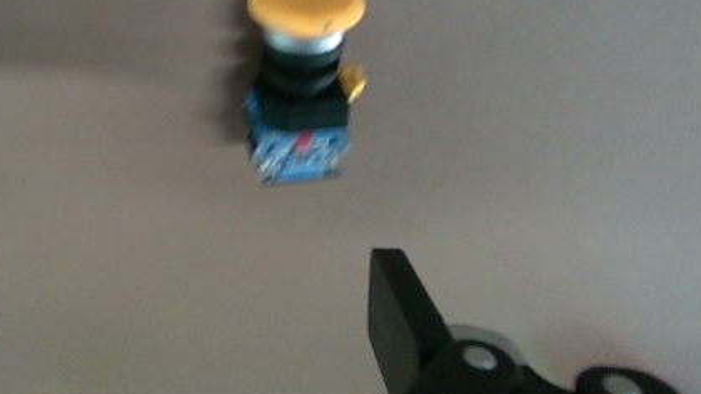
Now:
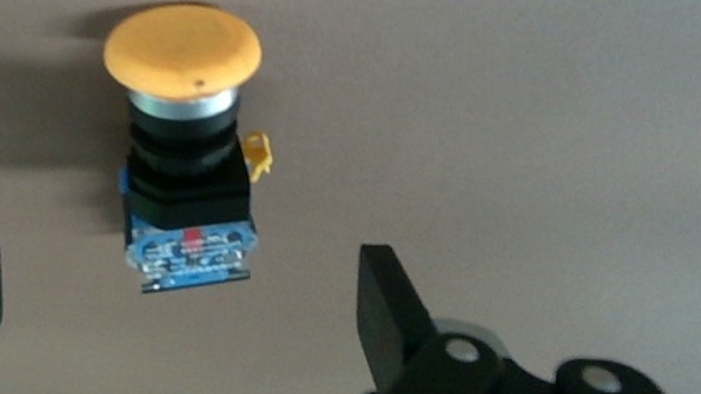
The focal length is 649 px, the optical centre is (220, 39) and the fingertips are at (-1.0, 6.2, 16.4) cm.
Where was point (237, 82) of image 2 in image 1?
[348, 27]
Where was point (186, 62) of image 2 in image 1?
[313, 10]
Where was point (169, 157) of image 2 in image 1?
[290, 82]
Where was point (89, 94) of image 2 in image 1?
[223, 33]
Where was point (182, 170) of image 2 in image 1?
[300, 92]
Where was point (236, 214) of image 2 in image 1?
[336, 126]
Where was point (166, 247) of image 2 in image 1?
[282, 150]
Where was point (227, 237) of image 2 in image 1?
[328, 144]
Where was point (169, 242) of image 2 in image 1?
[285, 146]
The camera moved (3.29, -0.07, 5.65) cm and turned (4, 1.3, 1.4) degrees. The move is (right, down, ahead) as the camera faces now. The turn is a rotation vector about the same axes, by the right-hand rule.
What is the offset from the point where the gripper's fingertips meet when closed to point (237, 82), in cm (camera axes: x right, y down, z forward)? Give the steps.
In image 1: (348, 27)
Lens distortion: small
With the camera's turn undone = (348, 27) rotated by (-4, -1.3, -1.4) degrees = (333, 69)
Disparity in x = 333 - 237 = 96 px
Pixels from centre = 333 - 220 = 113 px
Depth = (focal length * move right - pixels from centre * move ahead) / disparity = (649 * 3.29 - 113 * 5.65) / 96 = (2135.21 - 638.45) / 96 = 1496.76 / 96 = 15.6 cm
Right of the camera = (x - centre x) * depth / focal length = (237 - 220) * 15.6 / 649 = 0.4 cm
Down from the camera = (y - centre y) * depth / focal length = (82 - 39) * 15.6 / 649 = 1.0 cm
From the fingertips = (right, down, depth) - fingertips = (0.4, 1.0, 15.6) - (-1.0, 6.2, 16.4) = (1.4, -5.2, -0.8) cm
Would closing now pinch that exact spot? no
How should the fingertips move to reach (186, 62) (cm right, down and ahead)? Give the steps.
In image 1: (313, 10)
Lens distortion: small
With the camera's turn undone = (313, 10) rotated by (-4, -1.3, -1.4) degrees = (298, 53)
Disparity in x = 298 - 186 = 112 px
Pixels from centre = 298 - 220 = 78 px
Depth = (focal length * move right - pixels from centre * move ahead) / disparity = (649 * 3.29 - 78 * 5.65) / 112 = (2135.21 - 440.7) / 112 = 1694.51 / 112 = 15.1 cm
Right of the camera = (x - centre x) * depth / focal length = (186 - 220) * 15.1 / 649 = -0.8 cm
Down from the camera = (y - centre y) * depth / focal length = (62 - 39) * 15.1 / 649 = 0.5 cm
From the fingertips = (right, down, depth) - fingertips = (-0.8, 0.5, 15.1) - (-1.0, 6.2, 16.4) = (0.2, -5.7, -1.3) cm
Would closing now pinch that exact spot? no
